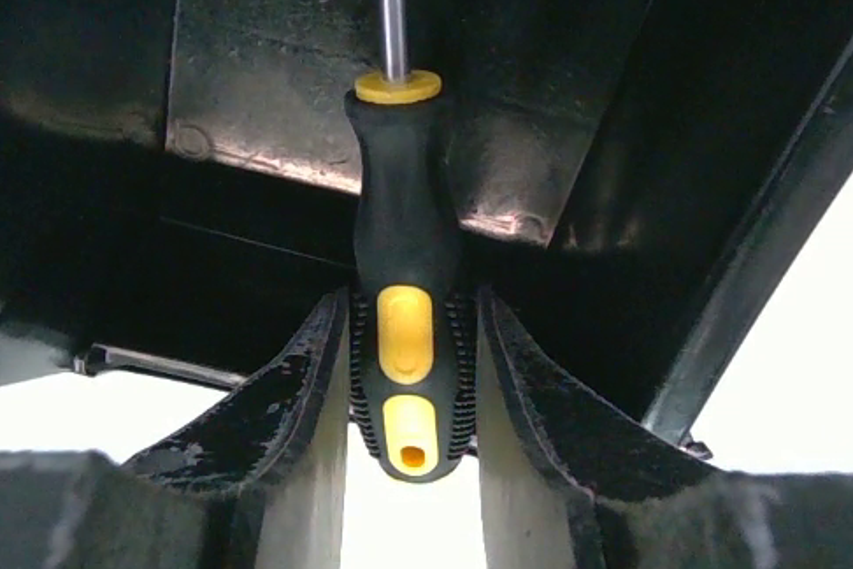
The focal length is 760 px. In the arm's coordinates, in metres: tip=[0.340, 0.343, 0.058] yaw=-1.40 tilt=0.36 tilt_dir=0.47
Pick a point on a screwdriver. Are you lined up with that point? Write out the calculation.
Screwdriver: pixel (409, 313)
Where the gripper would land: (416, 307)
Offset right in the picture: about 0.000 m
Offset up in the picture: about 0.011 m
Picture right, in the arm's axes = (cos(yaw), sin(yaw)) = (cos(-1.40), sin(-1.40)) = (0.170, -0.985)
Picture up, in the arm's axes = (-sin(yaw), cos(yaw)) = (0.985, 0.170)
Move = offset right * picture right + offset up * picture up = 0.000 * (0.170, -0.985) + 0.011 * (0.985, 0.170) = (0.011, 0.002) m
Goal = tip + move = (0.340, 0.343) + (0.011, 0.002) = (0.351, 0.345) m
Distance to move = sqrt(0.011^2 + 0.002^2) = 0.011 m
Lined up (within 0.02 m)? 0.011 < 0.02, so yes
